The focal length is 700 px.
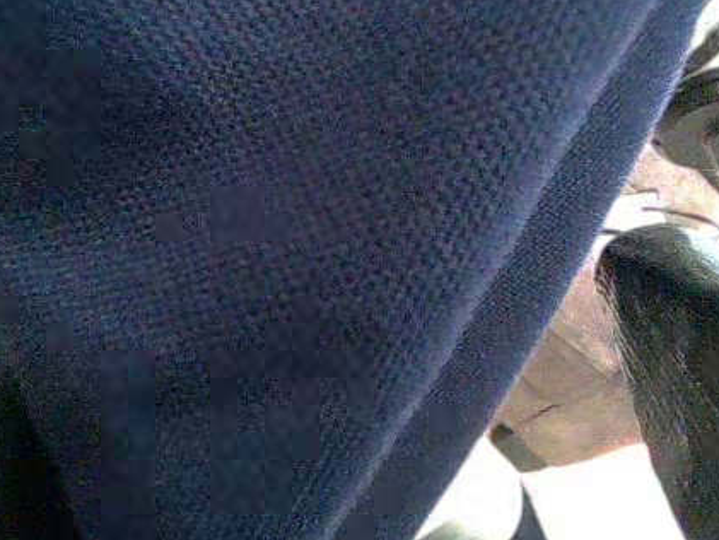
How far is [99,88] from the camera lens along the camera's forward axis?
5.7 centimetres

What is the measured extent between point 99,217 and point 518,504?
1.164 feet

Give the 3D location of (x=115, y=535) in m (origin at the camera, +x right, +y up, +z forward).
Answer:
(-0.022, -0.024, 0.063)

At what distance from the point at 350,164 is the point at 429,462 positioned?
37 millimetres

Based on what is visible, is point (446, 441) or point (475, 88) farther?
point (446, 441)

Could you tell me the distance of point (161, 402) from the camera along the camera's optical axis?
6.2 centimetres

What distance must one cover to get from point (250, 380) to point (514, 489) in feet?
1.136

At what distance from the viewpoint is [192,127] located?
58 millimetres

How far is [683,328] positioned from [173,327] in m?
0.055

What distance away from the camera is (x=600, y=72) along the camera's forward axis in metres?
0.060

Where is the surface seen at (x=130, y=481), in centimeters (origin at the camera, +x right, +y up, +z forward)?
(-2.1, -1.9, 6.3)

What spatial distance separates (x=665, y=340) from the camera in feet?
0.272

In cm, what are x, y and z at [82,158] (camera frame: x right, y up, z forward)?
(-2.4, 1.0, 5.9)

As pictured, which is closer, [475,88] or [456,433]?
[475,88]

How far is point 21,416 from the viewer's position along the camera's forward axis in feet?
0.203

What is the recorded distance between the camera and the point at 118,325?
0.060 meters

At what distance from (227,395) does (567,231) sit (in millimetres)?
40

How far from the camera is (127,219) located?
6.0 centimetres

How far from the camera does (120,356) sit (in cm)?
6.0

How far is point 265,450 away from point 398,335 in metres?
0.015
